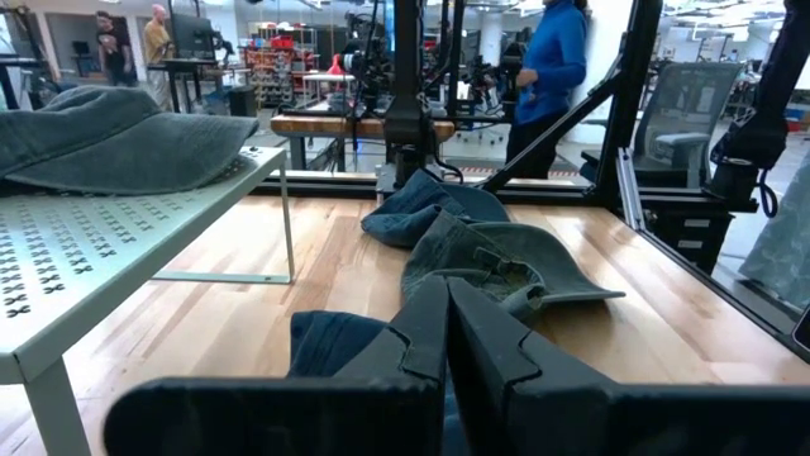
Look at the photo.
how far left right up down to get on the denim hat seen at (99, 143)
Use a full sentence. For the TCP to aim directly at the denim hat seen at (99, 143), the required in-plane correction is 24.0 centimeters to the left and 1.4 centimeters up.
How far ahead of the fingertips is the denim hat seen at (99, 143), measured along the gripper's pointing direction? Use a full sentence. Looking down the gripper's axis, the fingertips are behind the denim hat seen at (99, 143) by 20.7 centimeters.
